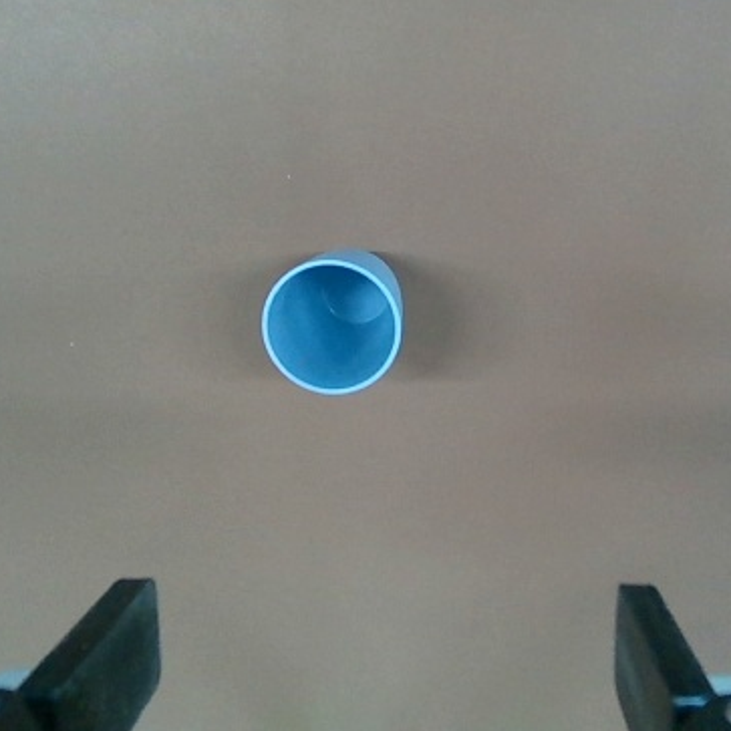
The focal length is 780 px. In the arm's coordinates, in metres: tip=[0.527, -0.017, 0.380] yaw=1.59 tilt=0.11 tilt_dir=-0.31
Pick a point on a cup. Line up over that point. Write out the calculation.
Cup: at (331, 315)
Going straight down, the gripper lands at: (444, 283)
Error right in the picture ≈ -0.076 m
Error up in the picture ≈ -0.019 m
Picture right, in the arm's axes = (cos(yaw), sin(yaw)) = (cos(1.59), sin(1.59)) = (-0.019, 1.000)
Picture up, in the arm's axes = (-sin(yaw), cos(yaw)) = (-1.000, -0.019)
Move = error right × picture right + error up × picture up = -0.076 × (-0.019, 1.000) + (-0.019) × (-1.000, -0.019) = (0.020, -0.076) m
Target = tip + move = (0.527, -0.017) + (0.020, -0.076) = (0.547, -0.093) m
Length of the move = √(0.020² + (-0.076)²) = 0.079 m
Lined up already (within 0.02 m)? 0.079 ≥ 0.02, so no
